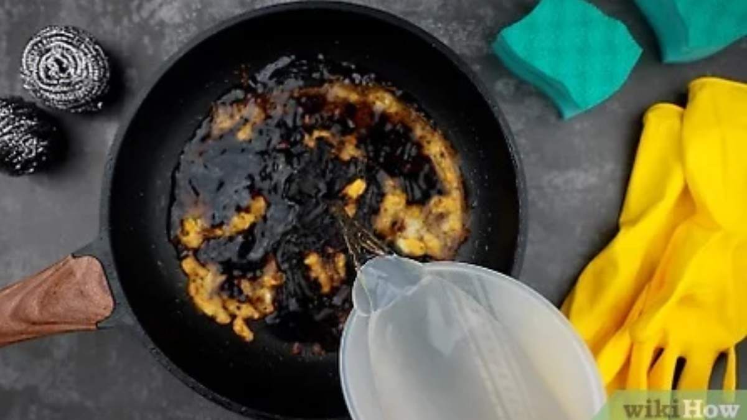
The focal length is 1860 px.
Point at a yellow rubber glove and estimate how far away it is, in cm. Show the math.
Pixel: (634, 245)
Opposite edges: (604, 382), (678, 108)
Size in pixels = √((678 - 604)² + (382 - 108)²) = 284 px
Actual size ≈ 18.4 cm
Distance = focal length · actual size / size in pixels = 1860 · 18.4 / 284 = 120.5 cm
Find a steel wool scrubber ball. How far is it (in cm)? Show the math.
Pixel: (66, 69)
Opposite edges: (29, 40), (102, 102)
Size in pixels = √((102 - 29)² + (102 - 40)²) = 96 px
Actual size ≈ 6.0 cm
Distance = focal length · actual size / size in pixels = 1860 · 6.0 / 96 = 116.2 cm
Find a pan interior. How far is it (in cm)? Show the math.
Pixel: (178, 121)
Opposite edges: (145, 330), (429, 43)
Size in pixels = √((429 - 145)² + (330 - 43)²) = 404 px
Actual size ≈ 26.2 cm
Distance = focal length · actual size / size in pixels = 1860 · 26.2 / 404 = 120.6 cm
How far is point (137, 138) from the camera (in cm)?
117.8
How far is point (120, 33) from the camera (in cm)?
121.7
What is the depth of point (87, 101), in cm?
117.5
